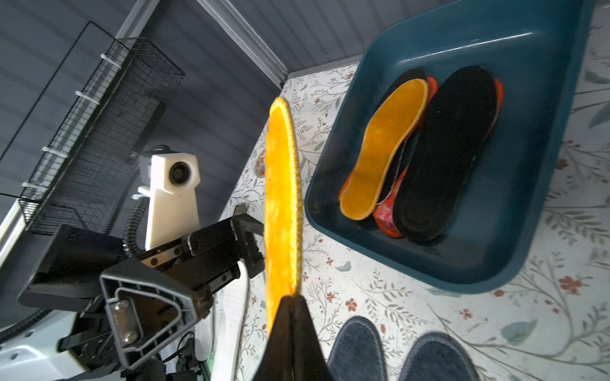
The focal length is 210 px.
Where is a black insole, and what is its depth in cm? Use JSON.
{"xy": [462, 107], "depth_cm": 27.8}
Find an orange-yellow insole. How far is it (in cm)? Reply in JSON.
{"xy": [395, 119], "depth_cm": 33.0}
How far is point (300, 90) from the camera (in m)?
0.62
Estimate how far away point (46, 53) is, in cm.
42.3
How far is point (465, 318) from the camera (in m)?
0.23
